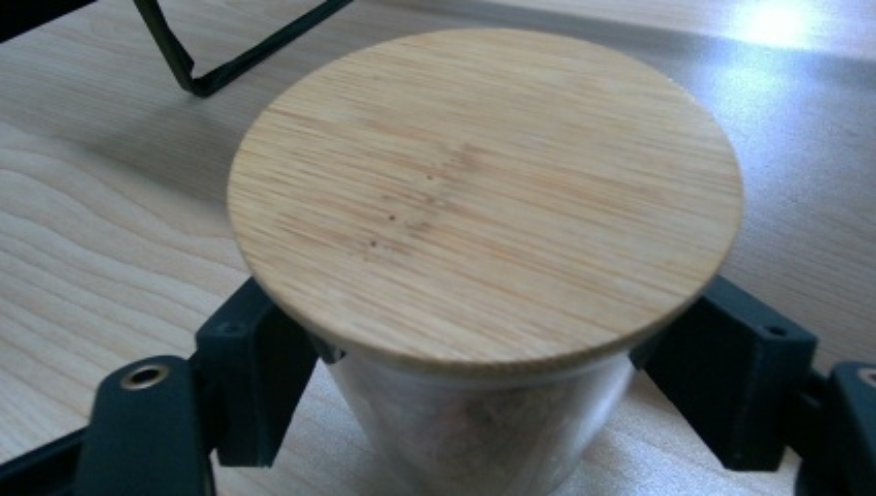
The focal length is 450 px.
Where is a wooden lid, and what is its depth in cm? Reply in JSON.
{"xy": [484, 191], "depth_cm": 6.4}
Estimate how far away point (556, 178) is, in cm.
6.5
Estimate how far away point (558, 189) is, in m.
0.064
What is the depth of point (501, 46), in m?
0.090
